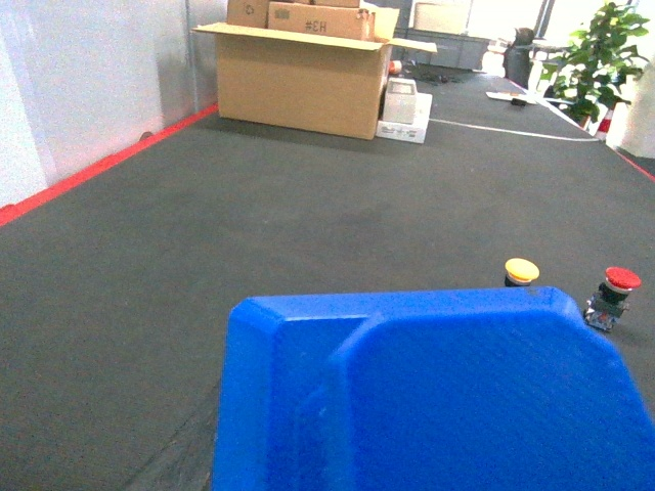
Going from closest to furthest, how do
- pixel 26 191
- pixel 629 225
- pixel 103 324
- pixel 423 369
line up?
pixel 423 369
pixel 103 324
pixel 26 191
pixel 629 225

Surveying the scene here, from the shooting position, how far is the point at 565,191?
991 millimetres

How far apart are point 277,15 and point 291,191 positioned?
570 mm

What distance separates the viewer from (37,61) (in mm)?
696

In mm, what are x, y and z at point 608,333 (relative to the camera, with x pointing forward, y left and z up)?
(531, -349, -103)

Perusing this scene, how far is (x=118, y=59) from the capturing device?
0.890 meters

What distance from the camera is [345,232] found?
0.706 metres

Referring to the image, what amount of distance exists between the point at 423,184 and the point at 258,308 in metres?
0.896

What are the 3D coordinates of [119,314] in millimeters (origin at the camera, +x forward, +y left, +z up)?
(492, 260, -72)

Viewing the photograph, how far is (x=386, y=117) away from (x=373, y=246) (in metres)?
0.645

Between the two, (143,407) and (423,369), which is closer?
(423,369)

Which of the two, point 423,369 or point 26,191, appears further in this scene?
point 26,191

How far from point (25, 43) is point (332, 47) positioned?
0.655 m

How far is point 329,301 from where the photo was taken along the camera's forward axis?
7.7 centimetres

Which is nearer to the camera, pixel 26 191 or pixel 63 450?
pixel 63 450

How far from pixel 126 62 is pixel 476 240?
841mm

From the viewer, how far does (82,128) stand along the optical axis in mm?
824

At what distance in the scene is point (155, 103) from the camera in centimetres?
104.7

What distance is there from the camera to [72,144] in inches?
31.63

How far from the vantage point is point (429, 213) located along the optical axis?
31.86 inches

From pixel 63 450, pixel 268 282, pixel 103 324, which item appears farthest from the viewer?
pixel 268 282

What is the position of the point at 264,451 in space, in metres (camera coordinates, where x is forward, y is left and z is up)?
(0.062, 0.011, -0.030)

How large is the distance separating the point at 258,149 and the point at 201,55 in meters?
0.463
